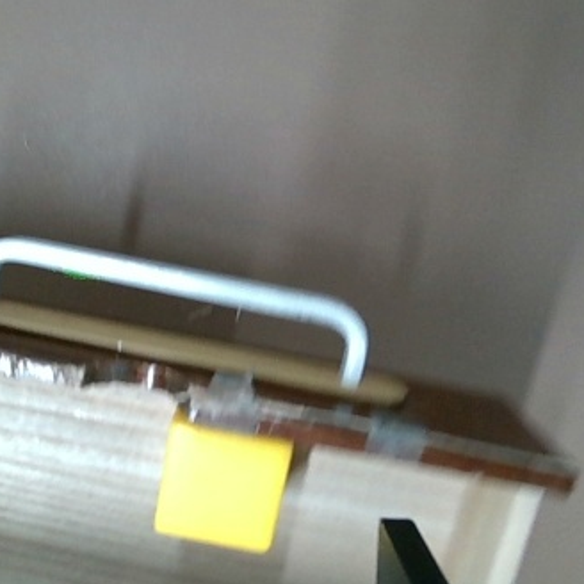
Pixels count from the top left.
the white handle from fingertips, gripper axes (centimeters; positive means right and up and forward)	[1.3, 4.4, 11.8]
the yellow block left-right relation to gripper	right
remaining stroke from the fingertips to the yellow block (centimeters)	11.3
